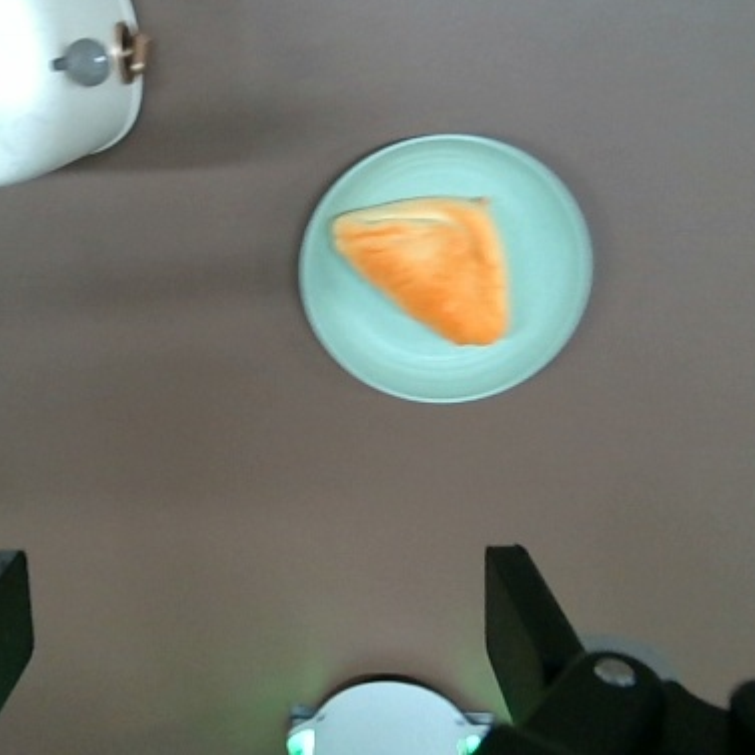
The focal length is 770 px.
Query: Find the gripper displacement, left-right and up-down in the camera view, that aligns it with the toaster button at 87,61. I need it in cm.
Result: Needs 10.8 centimetres to the left and 13.2 centimetres up to point at the toaster button at 87,61.
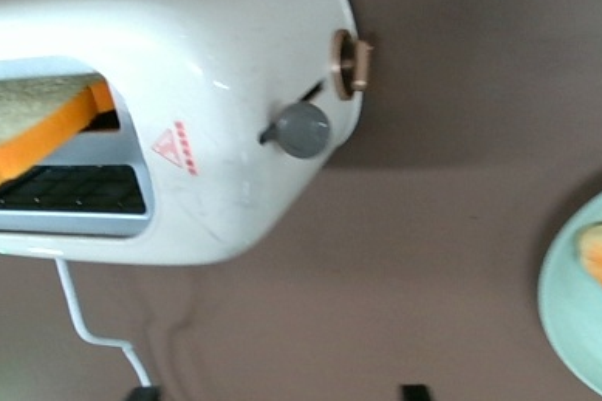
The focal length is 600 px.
Query: Find the gripper displacement, left-right and up-down in the camera view, that aligns it with the toaster at 223,22. I need it in cm.
Result: Needs 3.0 centimetres to the left and 11.0 centimetres up to point at the toaster at 223,22.
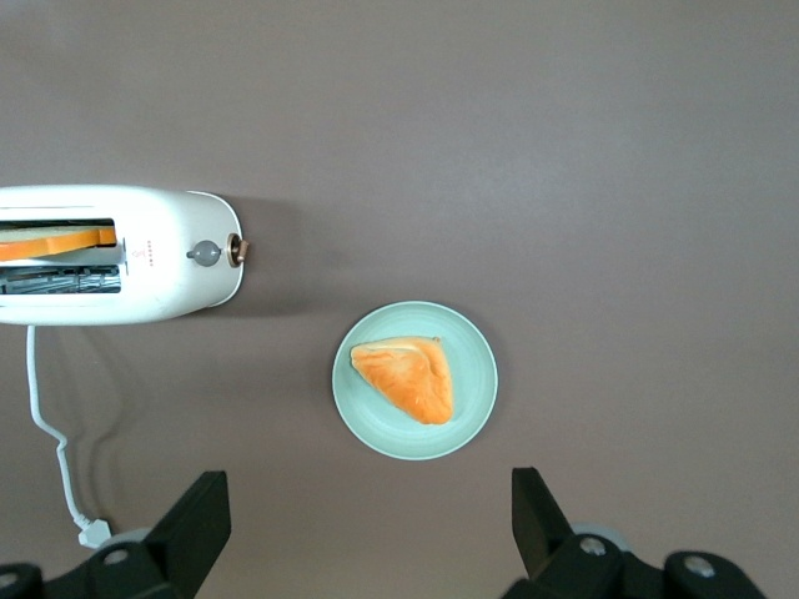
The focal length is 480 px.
Query: Find the gripper displacement, left-right and up-down in the camera view, that aligns it with the toaster button at 204,255. I need it in cm.
Result: Needs 17.8 centimetres to the left and 5.8 centimetres up to point at the toaster button at 204,255.
